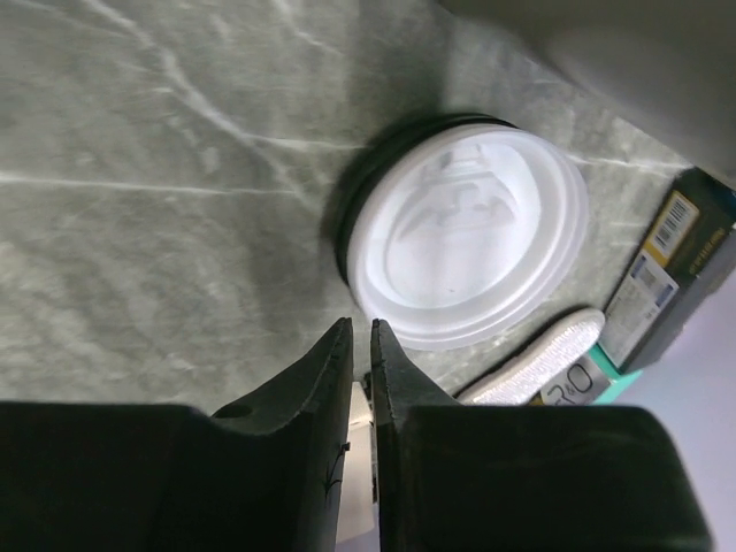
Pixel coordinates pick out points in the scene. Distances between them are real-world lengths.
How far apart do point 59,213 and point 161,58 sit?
5.7 cm

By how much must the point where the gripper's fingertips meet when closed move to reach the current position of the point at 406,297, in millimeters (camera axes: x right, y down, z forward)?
(18, -9, 38)

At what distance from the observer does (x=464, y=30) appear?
147 millimetres

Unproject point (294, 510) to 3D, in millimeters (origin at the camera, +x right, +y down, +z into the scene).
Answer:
(-12, 33, 64)

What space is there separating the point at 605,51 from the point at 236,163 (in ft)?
0.360

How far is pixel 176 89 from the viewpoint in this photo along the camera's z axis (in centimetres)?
12.3

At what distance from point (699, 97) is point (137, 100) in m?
0.126

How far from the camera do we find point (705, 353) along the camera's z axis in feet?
1.237

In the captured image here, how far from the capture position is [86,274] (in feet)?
0.497

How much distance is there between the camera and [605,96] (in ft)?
0.299

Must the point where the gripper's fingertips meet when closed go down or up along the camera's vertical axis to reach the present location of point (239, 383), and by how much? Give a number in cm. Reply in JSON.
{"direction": "down", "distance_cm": 3.9}

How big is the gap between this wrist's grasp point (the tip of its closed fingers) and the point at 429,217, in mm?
49

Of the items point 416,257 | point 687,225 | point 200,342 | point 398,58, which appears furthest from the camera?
point 687,225

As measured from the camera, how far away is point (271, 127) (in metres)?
0.143

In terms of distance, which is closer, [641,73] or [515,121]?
[641,73]

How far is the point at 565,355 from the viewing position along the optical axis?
37.1 cm

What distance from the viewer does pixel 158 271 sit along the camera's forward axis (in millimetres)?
163

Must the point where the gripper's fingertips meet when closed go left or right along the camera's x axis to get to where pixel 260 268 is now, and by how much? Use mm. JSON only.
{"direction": "left", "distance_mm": 42}

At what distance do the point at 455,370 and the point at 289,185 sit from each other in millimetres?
230

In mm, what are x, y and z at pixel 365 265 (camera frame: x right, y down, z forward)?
(-4, -3, 163)

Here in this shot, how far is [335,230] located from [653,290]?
0.254 m

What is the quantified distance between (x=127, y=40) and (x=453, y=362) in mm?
279

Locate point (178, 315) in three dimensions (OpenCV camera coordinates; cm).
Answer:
(-8.0, 1.7, 18.3)

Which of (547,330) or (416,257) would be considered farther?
(547,330)

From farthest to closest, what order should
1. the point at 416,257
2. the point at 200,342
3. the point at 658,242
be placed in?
the point at 658,242 → the point at 200,342 → the point at 416,257

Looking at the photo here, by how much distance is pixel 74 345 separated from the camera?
17.1 centimetres

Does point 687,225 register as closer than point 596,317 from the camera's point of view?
Yes
